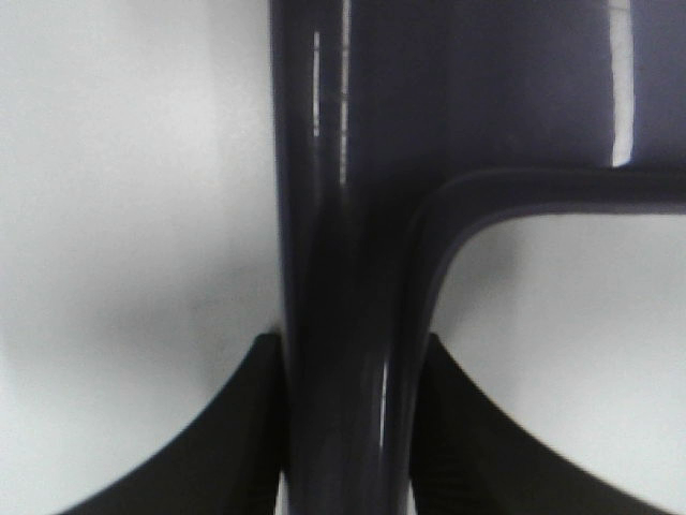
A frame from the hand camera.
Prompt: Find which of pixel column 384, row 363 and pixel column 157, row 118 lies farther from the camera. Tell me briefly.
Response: Pixel column 384, row 363 is more distant.

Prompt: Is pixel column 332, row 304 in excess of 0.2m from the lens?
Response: no

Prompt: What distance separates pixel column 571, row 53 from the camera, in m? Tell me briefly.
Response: Close to 0.108m.

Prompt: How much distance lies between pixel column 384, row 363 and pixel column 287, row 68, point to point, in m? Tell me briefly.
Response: About 0.069m apart.

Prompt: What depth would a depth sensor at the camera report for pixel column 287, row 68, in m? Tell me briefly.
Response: Maybe 0.101m.

